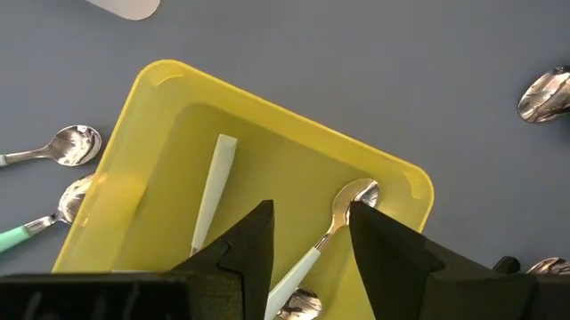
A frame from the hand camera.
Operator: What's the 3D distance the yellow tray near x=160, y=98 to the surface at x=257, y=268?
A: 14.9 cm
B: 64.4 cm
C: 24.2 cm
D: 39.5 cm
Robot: A
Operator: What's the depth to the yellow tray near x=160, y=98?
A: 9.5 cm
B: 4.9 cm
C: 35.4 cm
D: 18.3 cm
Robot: D
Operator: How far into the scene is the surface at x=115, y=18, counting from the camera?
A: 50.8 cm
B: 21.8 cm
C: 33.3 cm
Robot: B
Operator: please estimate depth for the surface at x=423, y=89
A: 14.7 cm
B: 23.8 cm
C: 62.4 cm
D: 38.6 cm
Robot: B
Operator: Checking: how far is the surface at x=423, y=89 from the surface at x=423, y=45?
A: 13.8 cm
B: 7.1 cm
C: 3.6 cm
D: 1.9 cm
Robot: C
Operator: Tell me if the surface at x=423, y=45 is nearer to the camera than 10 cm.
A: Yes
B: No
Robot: B
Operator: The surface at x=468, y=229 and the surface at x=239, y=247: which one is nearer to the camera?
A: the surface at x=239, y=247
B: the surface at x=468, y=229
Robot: A
